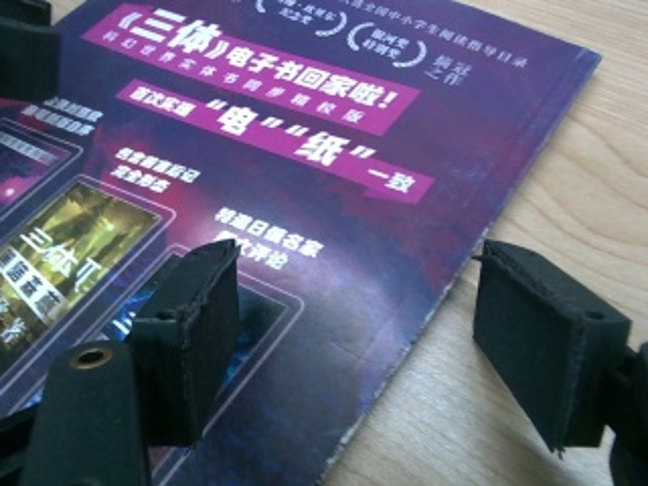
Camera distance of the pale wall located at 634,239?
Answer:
I can't see the pale wall here.
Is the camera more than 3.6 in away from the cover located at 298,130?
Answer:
Yes.
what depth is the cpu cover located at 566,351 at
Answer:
I can't tell, because I don't see any cpu cover.
